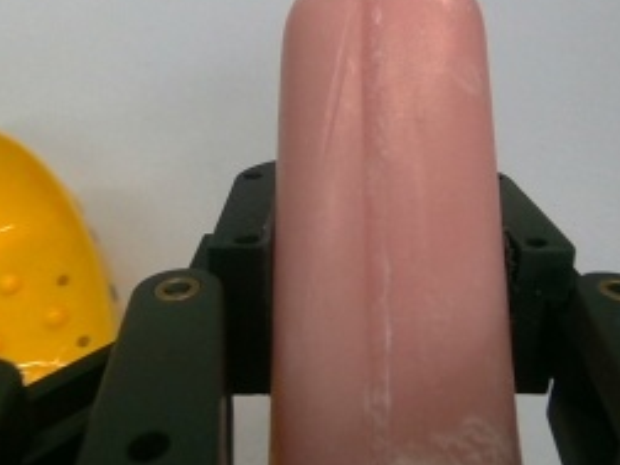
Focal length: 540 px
Please tell me the depth of the point at [537, 126] as seen from the camera.
Answer:
9.9 in
More than 1.3 in between the camera and the point at [449, 281]?
Answer:
yes
Which one is more distant from the lens: the point at [581, 409] or the point at [84, 70]?
Answer:
the point at [84, 70]
Tell me the distance from the viewpoint to the point at [33, 193].
Answer:
7.3 in
